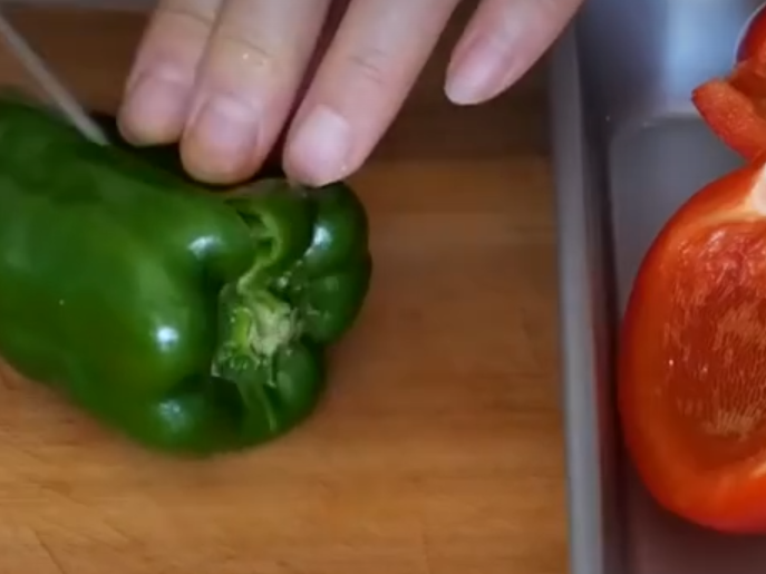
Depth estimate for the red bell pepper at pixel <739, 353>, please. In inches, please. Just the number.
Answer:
20.8
